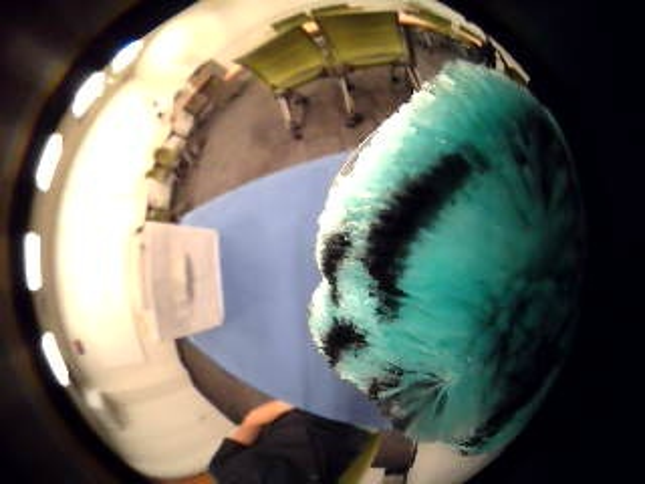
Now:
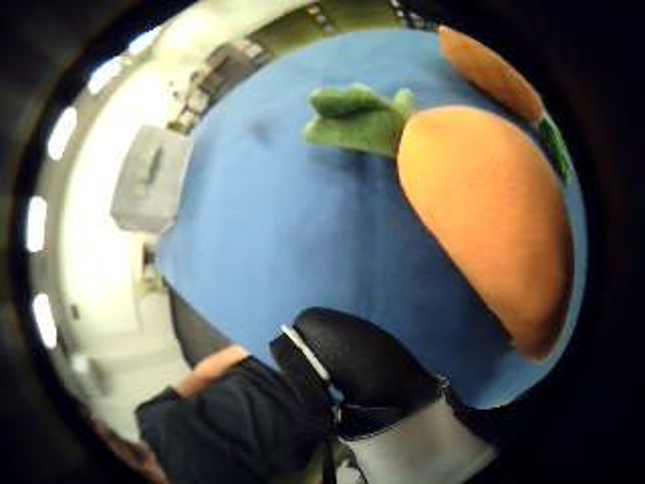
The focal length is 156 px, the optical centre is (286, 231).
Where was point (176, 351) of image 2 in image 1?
[183, 379]
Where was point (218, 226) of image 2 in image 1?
[300, 361]
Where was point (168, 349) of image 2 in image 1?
[175, 378]
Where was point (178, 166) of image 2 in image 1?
[211, 270]
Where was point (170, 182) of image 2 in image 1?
[209, 291]
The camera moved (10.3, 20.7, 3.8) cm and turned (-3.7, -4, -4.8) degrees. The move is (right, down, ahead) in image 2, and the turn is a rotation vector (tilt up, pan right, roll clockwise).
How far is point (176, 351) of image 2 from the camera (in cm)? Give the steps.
Same point in image 1: (183, 379)
Lens distortion: too large to triangulate
Depth by eye ≈ 225.9 cm
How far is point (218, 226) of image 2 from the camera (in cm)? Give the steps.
Same point in image 1: (300, 361)
Lens distortion: too large to triangulate
Depth by eye ≈ 18.2 cm
